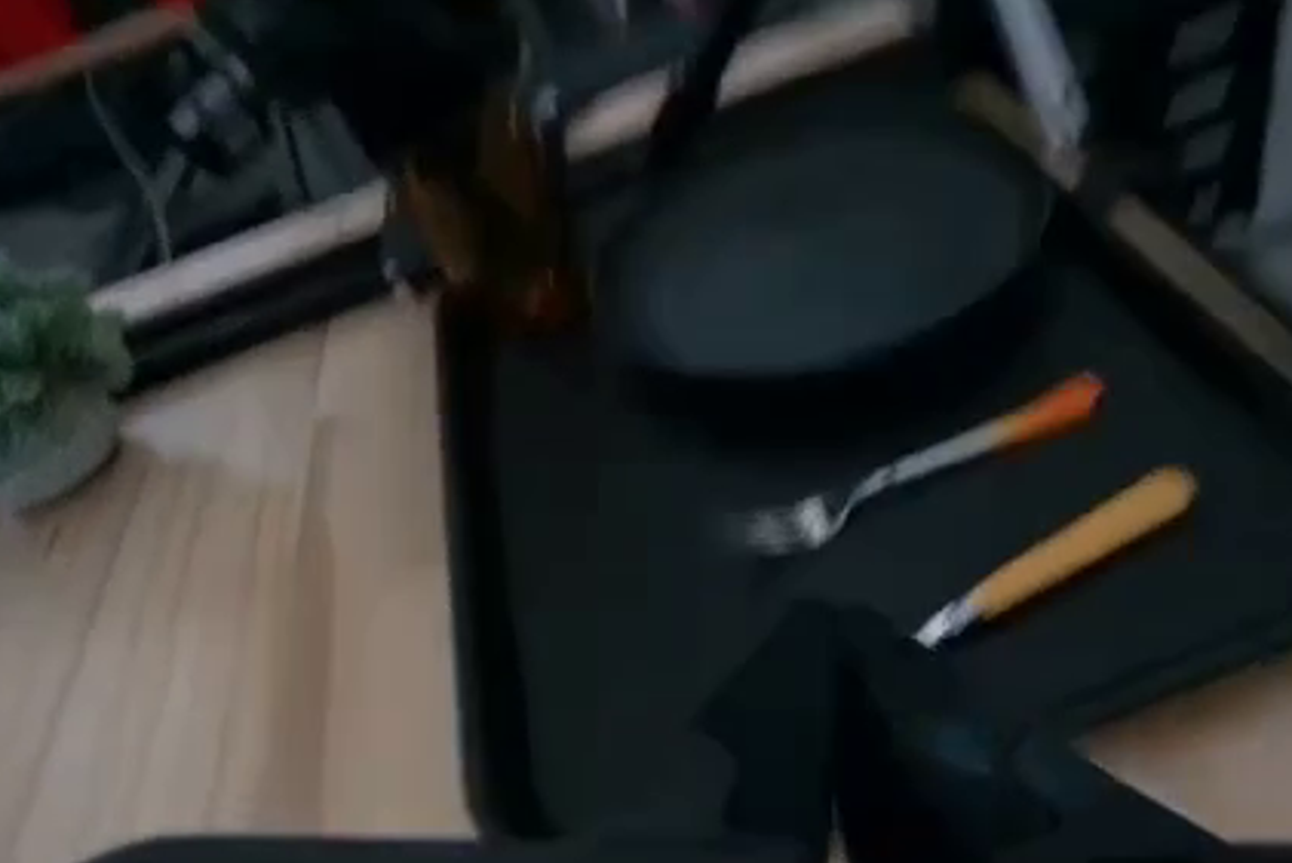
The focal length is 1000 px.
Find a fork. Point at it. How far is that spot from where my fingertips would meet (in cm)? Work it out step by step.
Where the fingertips would meet: at (846, 660), depth ≈ 11.0 cm
Fork: at (796, 526), depth ≈ 43.4 cm
Forward = object depth - fingertip depth = 43.4 - 11.0 = 32.4 cm
Right of the fingertips ≈ 0.8 cm
Down from the fingertips ≈ -0.1 cm
Straight-line distance = sqrt(forward^2 + right^2 + down^2) = sqrt(32.4^2 + 0.8^2 + (-0.1)^2) = 32.4 cm
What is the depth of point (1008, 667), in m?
0.359
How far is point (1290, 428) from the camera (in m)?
0.386
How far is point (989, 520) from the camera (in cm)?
40.6
